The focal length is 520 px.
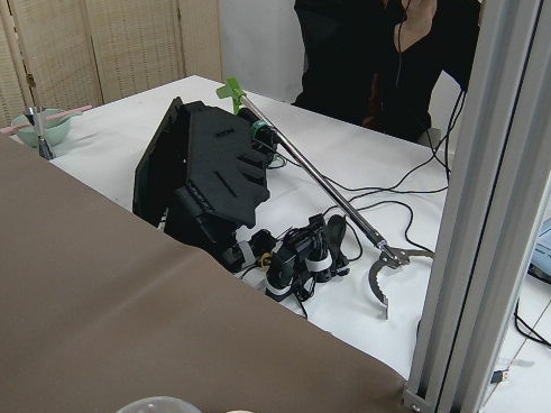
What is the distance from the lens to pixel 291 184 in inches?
42.13

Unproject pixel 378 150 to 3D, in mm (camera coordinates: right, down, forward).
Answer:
(237, -128, 1199)

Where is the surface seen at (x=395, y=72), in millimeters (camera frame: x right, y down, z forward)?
(324, -362, 1407)

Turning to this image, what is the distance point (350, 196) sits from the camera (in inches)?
40.70

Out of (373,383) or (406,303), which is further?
(406,303)

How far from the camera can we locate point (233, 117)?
0.95m

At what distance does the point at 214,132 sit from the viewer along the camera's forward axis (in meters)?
0.89

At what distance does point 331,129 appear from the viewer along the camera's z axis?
51.28 inches

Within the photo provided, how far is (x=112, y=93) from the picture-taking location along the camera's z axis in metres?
2.13

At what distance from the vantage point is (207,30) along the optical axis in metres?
2.44

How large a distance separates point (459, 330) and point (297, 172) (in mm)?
723

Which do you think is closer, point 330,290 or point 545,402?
point 545,402

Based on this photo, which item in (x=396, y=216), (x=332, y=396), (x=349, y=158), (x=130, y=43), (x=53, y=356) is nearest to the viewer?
(x=332, y=396)

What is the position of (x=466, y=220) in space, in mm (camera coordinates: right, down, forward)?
(137, 10, 377)

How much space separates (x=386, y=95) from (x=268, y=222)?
68.2 cm

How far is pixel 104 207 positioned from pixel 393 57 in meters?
0.92

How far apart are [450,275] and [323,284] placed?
0.41 metres

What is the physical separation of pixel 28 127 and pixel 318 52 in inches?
30.48

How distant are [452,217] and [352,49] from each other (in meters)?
1.11

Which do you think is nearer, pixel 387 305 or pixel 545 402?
pixel 545 402

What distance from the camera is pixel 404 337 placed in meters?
0.72

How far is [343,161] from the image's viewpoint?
1.16 meters

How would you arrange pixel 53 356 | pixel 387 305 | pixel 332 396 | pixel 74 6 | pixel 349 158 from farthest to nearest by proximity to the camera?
1. pixel 74 6
2. pixel 349 158
3. pixel 387 305
4. pixel 53 356
5. pixel 332 396
